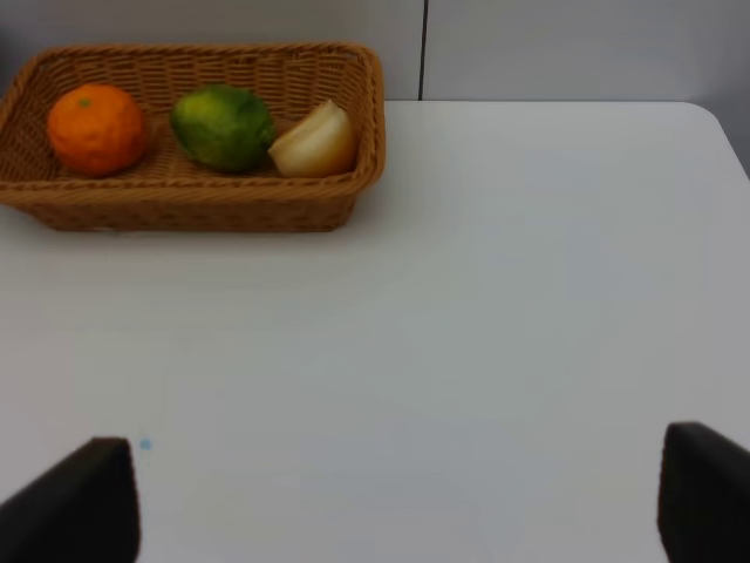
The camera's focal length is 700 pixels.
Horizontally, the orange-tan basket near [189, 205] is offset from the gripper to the left.
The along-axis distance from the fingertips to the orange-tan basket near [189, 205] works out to 39.1cm.
